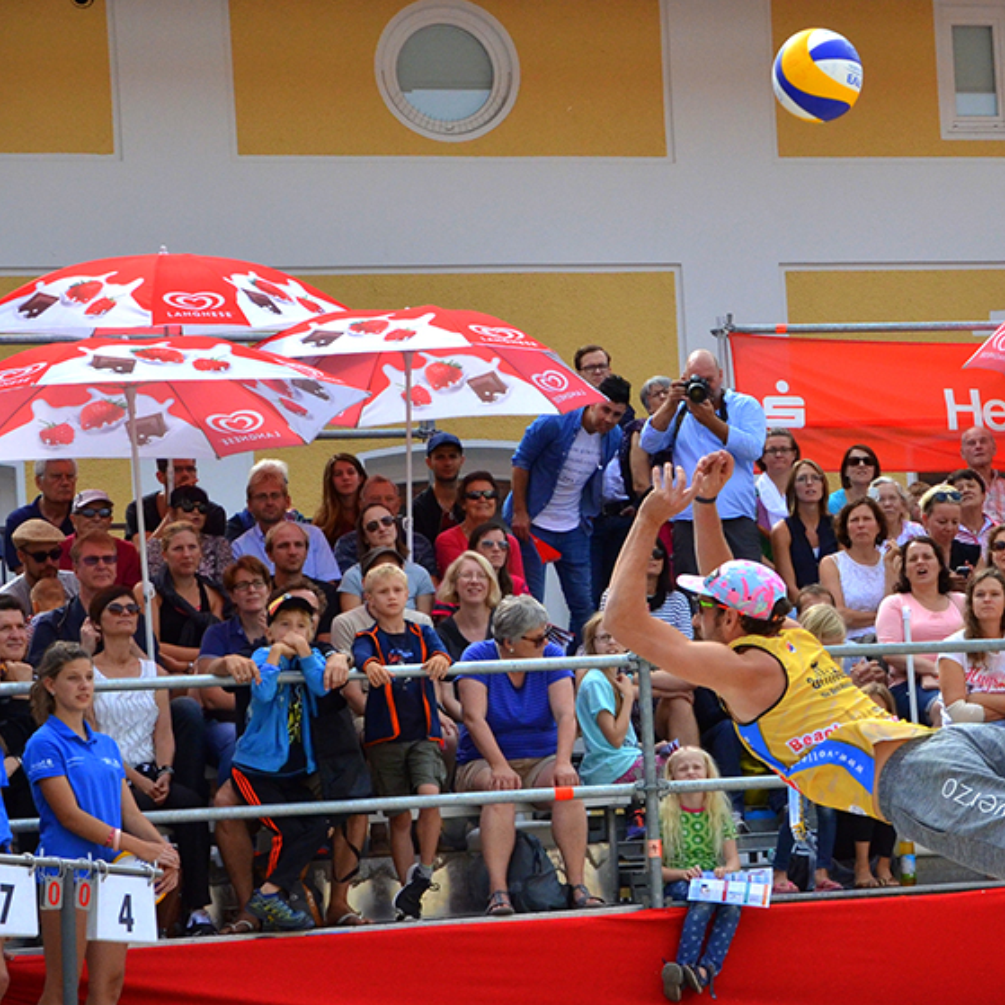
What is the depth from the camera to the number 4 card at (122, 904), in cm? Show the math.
Edges: (88, 912), (155, 911)
Physical size across the view ≈ 23.9 cm
Apparent size = √((155 − 88)² + (912 − 911)²) = 67 px
Focal length ≈ 3940 px
Depth = focal length × physical size / apparent size = 3940 × 23.9 / 67 = 1405.5 cm
